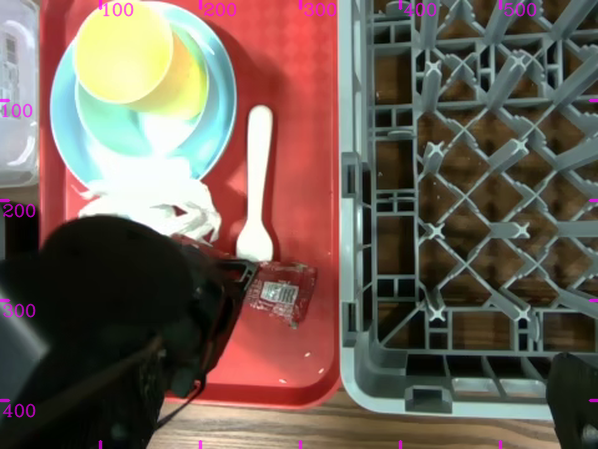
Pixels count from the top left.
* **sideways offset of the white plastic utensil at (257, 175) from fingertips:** 3.5 inches left
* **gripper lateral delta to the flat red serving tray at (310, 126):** 1.7 inches left
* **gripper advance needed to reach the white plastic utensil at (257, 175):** 10.9 inches
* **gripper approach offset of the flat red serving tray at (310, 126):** 11.7 inches
